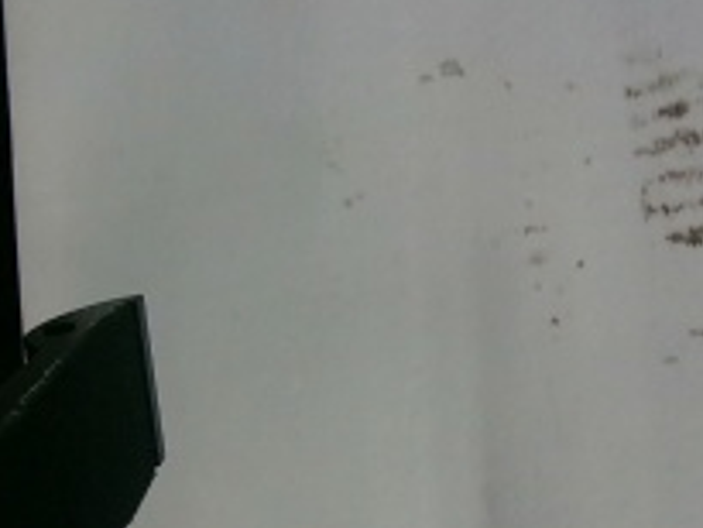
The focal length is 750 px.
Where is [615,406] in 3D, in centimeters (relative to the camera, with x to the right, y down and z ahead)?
(9.0, 4.9, 24.6)

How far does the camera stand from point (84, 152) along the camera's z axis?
0.280 meters

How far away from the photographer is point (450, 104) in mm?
266

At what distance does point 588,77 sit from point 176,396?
7.23 inches

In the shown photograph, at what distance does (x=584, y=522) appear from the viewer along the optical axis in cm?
24.3

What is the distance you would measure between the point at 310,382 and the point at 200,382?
3.8 centimetres

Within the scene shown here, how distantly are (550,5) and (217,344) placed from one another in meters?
0.170

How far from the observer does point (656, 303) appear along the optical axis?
0.815 feet

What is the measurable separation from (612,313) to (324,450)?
0.110 meters

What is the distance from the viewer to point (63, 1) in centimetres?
28.9

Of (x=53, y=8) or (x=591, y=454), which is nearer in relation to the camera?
(x=591, y=454)

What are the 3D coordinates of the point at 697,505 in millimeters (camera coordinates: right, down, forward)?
(116, 81, 239)

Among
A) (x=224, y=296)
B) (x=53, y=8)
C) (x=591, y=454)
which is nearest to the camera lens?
(x=591, y=454)

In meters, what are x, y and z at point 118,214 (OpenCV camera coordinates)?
(-0.083, -0.018, 0.276)

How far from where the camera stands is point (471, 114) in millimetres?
264

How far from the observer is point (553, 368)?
0.820ft

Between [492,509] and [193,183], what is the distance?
15.5 centimetres

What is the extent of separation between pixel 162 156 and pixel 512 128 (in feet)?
0.414

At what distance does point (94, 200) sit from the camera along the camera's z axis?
27.8 centimetres

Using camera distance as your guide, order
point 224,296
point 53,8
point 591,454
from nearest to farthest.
1. point 591,454
2. point 224,296
3. point 53,8

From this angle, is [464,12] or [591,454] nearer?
[591,454]

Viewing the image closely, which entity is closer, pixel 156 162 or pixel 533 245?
pixel 533 245

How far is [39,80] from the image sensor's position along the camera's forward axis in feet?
0.938
